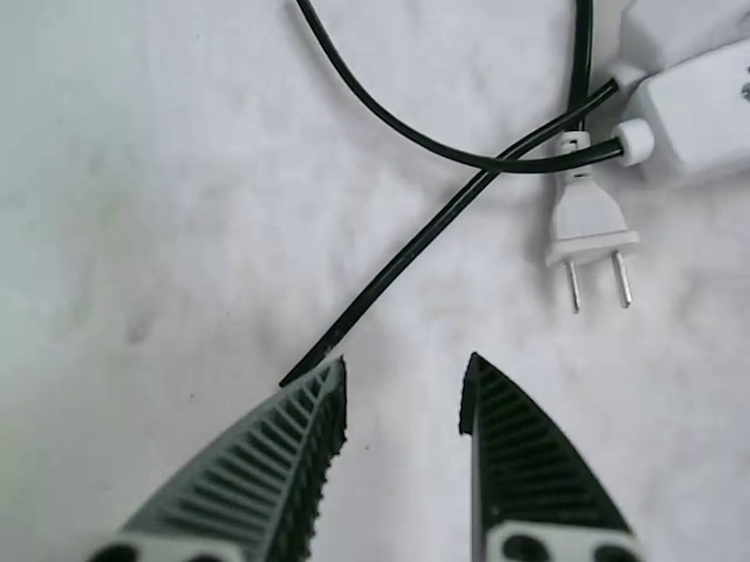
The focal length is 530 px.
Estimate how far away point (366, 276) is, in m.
0.145
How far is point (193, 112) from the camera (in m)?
0.154
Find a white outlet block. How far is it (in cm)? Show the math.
Pixel: (703, 105)
Edges: (679, 63), (717, 175)
Apparent span = √((717 - 679)² + (175 - 63)²) = 118 px
True span ≈ 2.6 cm
Depth = focal length · true span / apparent span = 530 · 2.6 / 118 = 11.7 cm
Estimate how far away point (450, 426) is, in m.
0.139
